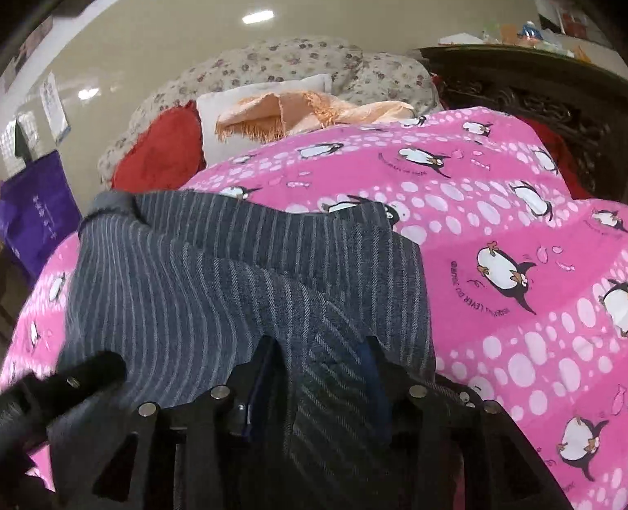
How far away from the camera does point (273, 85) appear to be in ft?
1.955

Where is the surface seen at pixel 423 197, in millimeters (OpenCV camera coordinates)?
(87, -47, 184)

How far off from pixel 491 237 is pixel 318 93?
537mm

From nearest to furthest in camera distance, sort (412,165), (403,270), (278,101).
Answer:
(403,270) < (412,165) < (278,101)

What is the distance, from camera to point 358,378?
0.322 ft

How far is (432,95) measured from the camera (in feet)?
2.181

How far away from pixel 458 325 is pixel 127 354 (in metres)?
0.199

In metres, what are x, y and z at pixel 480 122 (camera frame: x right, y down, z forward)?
(0.276, -0.232, 0.312)

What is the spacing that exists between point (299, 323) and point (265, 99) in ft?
1.707

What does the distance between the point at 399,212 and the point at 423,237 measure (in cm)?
2.8

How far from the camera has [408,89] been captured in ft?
2.139

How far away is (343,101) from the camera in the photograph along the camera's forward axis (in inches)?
20.78

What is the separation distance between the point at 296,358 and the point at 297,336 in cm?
1.0

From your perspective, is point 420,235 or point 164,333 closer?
point 164,333

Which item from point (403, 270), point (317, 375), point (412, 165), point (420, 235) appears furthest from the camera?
point (412, 165)

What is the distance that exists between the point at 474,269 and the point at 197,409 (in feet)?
0.557

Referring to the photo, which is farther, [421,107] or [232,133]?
[421,107]

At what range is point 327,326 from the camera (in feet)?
0.358

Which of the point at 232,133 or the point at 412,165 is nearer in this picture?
the point at 412,165

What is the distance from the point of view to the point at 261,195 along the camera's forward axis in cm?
22.4

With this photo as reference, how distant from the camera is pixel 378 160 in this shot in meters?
0.226

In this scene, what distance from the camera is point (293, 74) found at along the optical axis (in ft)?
2.084

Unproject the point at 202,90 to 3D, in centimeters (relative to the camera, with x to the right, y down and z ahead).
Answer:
(-36.2, -55.7, 64.0)
